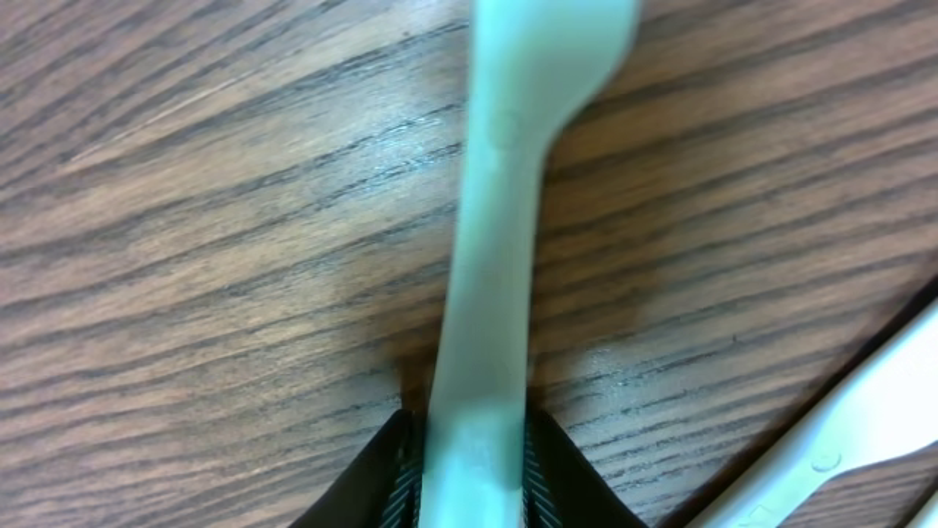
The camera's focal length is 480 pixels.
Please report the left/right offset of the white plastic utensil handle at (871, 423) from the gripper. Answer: Right: 0.076 m
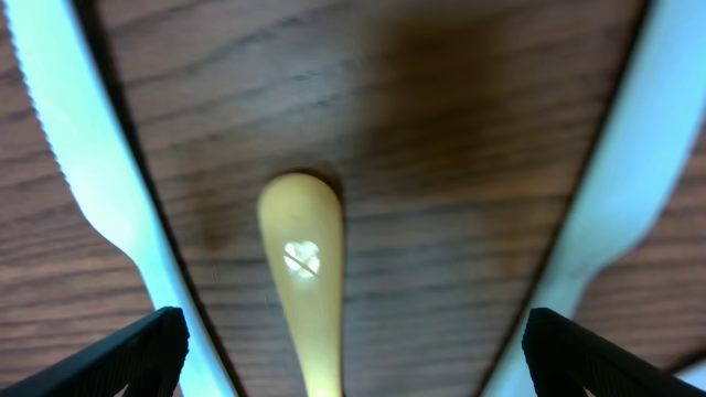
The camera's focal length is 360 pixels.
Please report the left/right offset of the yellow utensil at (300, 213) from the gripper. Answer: Left: 0.014 m
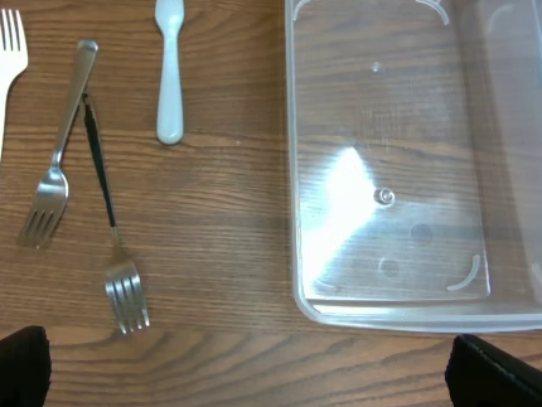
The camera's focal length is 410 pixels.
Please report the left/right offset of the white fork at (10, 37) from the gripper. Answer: Left: 0.212 m
